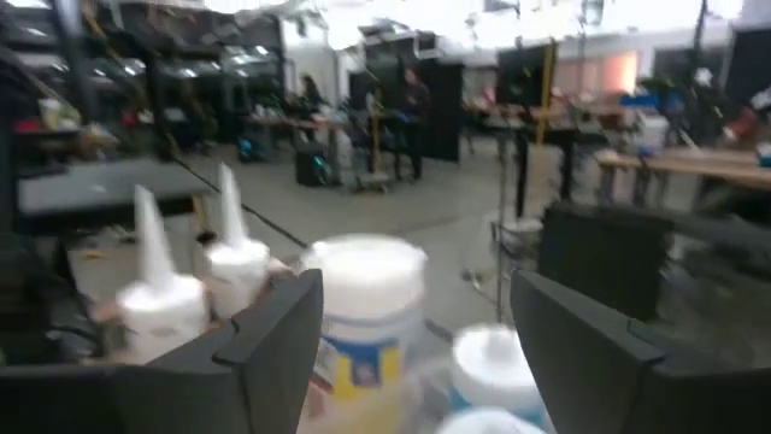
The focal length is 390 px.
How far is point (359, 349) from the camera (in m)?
0.30
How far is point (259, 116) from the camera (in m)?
5.84
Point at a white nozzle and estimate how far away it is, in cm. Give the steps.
Position in the image: (157, 265)
Opposite edges: (150, 192), (158, 289)
Apparent size = √((158 − 150)² + (289 − 192)²) = 97 px
Physical size ≈ 6.5 cm
Depth = focal length × physical size ÷ apparent size = 390 × 6.5 ÷ 97 = 26.1 cm
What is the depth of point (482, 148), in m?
6.17
